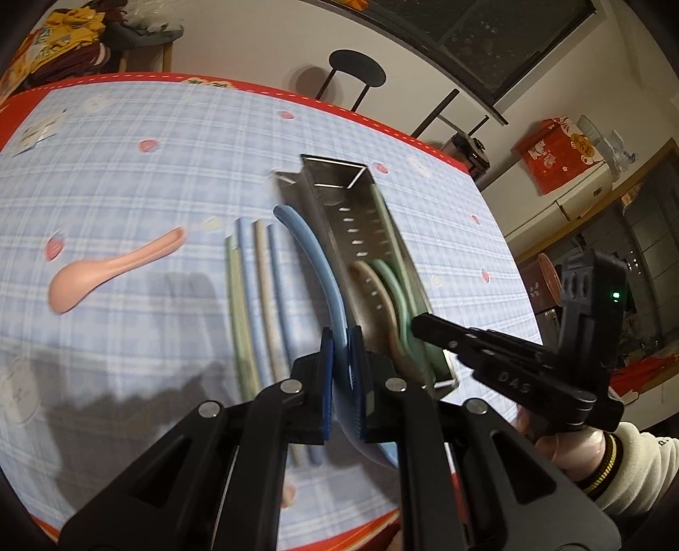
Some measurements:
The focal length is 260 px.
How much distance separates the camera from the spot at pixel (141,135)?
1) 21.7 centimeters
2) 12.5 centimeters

1) 21.7 centimeters

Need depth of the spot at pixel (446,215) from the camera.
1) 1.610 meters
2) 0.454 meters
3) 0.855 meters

2) 0.454 meters

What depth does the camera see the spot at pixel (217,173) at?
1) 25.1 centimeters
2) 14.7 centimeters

1) 25.1 centimeters

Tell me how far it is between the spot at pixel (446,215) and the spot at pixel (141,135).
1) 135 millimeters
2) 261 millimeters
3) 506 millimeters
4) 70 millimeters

3) 506 millimeters

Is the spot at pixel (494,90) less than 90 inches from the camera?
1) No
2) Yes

2) Yes

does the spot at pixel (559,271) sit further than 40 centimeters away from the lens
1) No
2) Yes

2) Yes

